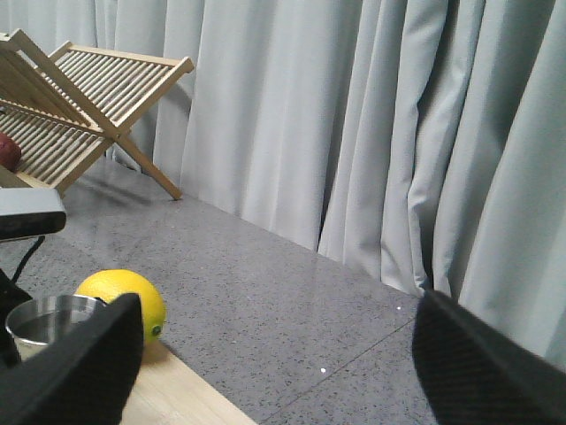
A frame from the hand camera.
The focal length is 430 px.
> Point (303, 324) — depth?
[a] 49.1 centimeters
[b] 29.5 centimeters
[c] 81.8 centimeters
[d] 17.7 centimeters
[a] 49.1 centimeters
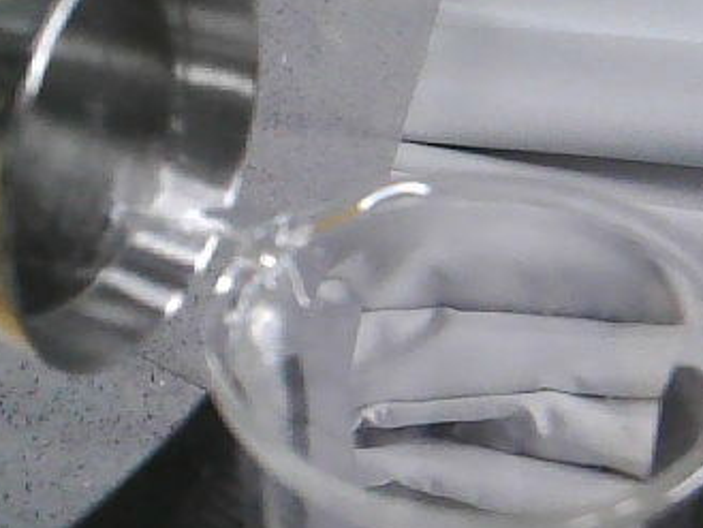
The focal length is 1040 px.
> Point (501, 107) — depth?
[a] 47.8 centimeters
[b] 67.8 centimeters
[b] 67.8 centimeters
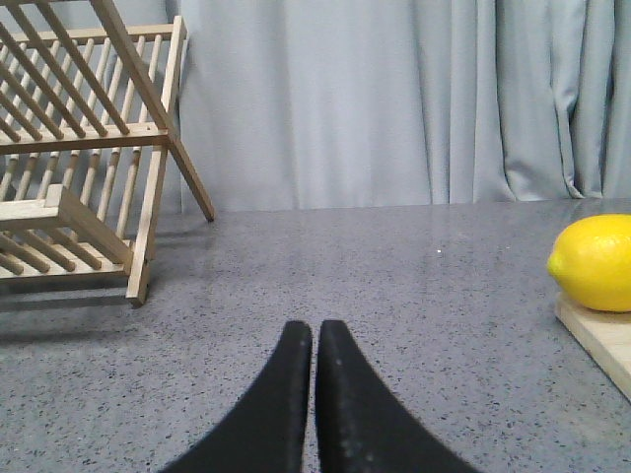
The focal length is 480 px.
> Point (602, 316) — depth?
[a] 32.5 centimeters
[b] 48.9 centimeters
[a] 32.5 centimeters
